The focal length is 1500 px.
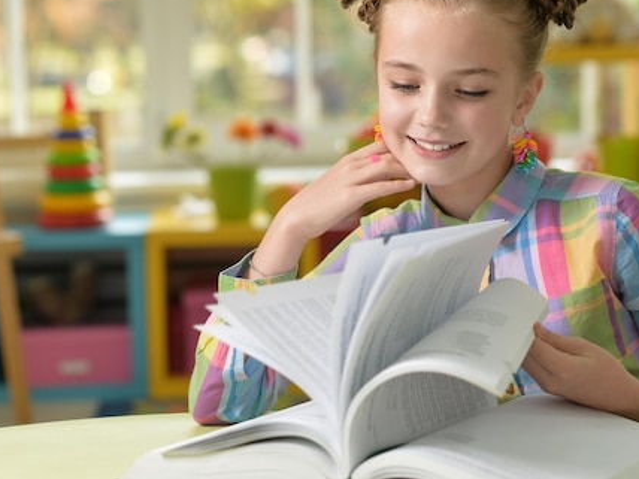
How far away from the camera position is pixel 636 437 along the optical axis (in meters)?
1.06

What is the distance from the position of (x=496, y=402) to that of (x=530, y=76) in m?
0.36

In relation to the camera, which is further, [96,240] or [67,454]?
[96,240]

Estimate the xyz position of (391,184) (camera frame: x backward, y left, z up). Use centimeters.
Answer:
(-124, -6, 5)

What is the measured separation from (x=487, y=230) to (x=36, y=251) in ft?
9.38

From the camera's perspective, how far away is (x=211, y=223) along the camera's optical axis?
12.1 feet

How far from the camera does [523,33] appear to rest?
1332mm

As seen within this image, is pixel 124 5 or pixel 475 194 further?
pixel 124 5

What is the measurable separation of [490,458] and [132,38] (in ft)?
10.9

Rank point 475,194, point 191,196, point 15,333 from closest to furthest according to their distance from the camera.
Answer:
point 475,194, point 15,333, point 191,196

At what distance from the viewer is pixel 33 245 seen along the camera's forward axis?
364cm

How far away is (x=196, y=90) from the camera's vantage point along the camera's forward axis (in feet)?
13.8

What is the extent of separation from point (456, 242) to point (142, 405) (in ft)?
8.55

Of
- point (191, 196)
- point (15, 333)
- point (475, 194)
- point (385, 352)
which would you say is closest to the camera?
point (385, 352)

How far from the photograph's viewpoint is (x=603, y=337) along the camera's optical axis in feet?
4.16

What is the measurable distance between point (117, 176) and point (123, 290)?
0.44m

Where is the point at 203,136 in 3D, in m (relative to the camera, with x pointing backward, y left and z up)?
(-3.72, 0.29, 0.26)

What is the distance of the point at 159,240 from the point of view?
3.57 m

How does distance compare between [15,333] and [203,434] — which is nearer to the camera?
[203,434]

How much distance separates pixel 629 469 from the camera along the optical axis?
1.00m

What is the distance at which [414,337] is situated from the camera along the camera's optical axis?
104 cm

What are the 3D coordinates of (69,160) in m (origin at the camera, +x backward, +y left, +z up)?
(-3.67, 0.61, 0.19)

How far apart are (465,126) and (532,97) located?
147 millimetres
